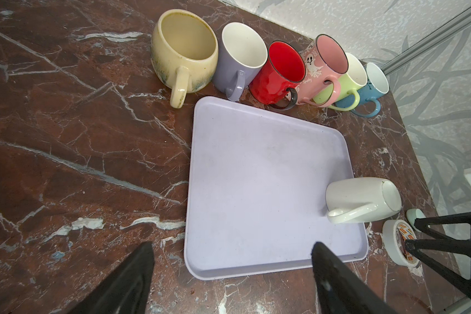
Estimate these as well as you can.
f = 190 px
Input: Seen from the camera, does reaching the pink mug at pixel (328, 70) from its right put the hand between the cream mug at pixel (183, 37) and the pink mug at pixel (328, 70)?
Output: no
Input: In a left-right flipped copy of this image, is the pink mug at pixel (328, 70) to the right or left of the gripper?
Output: left
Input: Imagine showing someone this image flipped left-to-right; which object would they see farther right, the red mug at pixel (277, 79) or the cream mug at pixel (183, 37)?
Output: the cream mug
